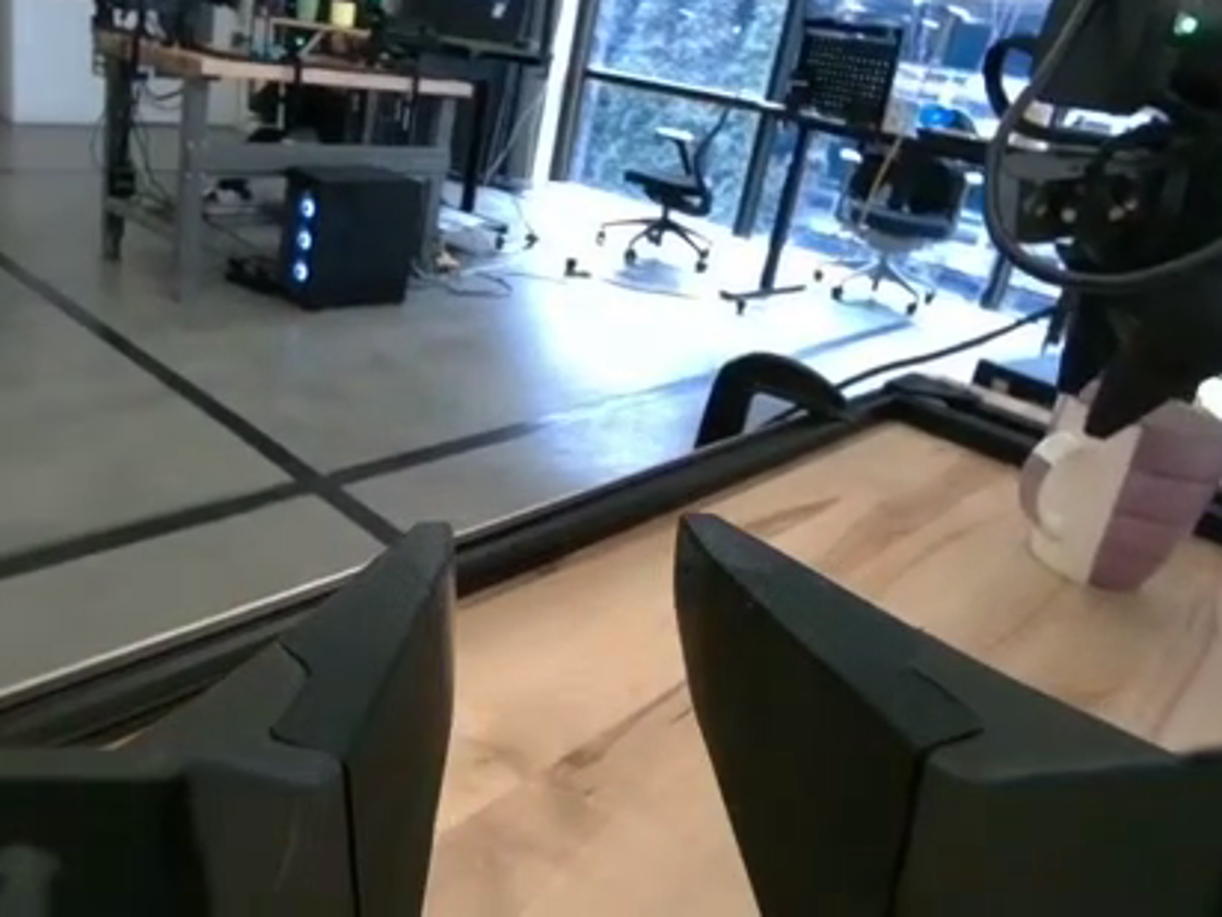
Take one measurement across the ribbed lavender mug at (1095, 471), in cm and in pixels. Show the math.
Real span ≈ 9.2 cm
Edge pixels: (1041, 440), (1193, 528)
Span in pixels = √((1193 - 1041)² + (528 - 440)²) = 176 px
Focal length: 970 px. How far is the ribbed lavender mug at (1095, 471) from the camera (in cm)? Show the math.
Depth = focal length × real span / span in pixels = 970 × 9.2 / 176 = 50.7 cm
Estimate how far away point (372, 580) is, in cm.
8.8
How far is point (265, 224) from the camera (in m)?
3.704
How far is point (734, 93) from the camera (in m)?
4.925
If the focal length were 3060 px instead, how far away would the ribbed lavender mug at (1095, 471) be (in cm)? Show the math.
Depth = focal length × real span / span in pixels = 3060 × 9.2 / 176 = 160.0 cm
